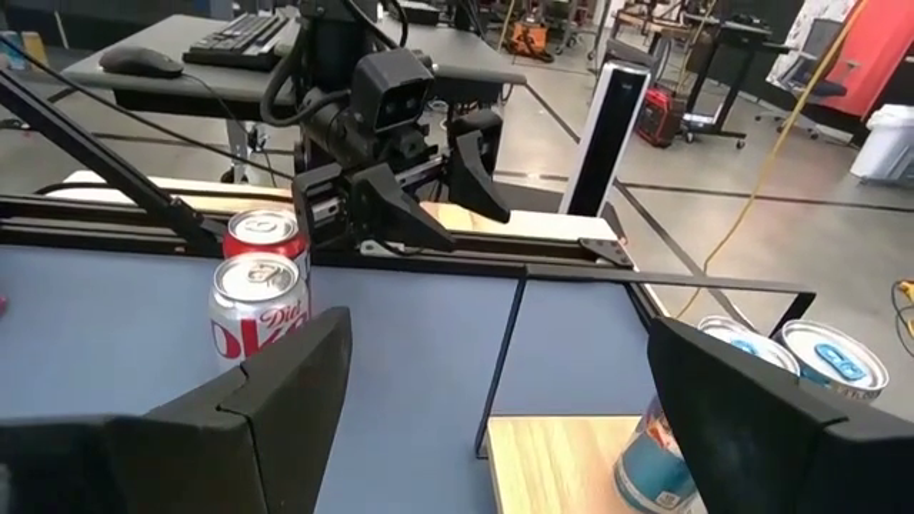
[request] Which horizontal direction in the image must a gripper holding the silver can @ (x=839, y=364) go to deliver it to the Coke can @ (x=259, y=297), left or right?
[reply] left
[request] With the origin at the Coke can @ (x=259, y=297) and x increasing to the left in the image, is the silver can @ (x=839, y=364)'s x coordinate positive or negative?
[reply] negative
